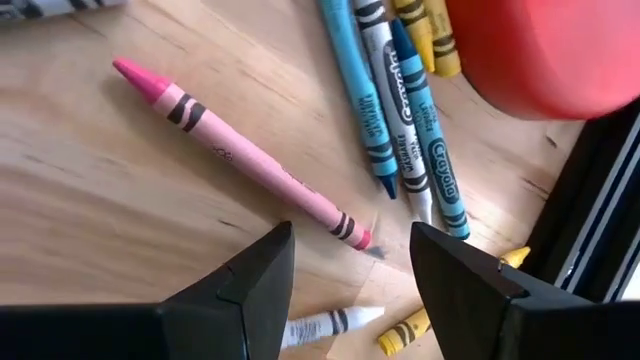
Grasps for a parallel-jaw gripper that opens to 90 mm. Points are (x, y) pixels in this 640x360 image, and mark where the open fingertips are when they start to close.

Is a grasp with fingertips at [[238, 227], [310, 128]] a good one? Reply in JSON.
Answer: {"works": true}

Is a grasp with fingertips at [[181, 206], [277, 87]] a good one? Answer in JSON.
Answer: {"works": true}

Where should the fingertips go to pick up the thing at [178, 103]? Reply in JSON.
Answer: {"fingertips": [[234, 211], [294, 129]]}

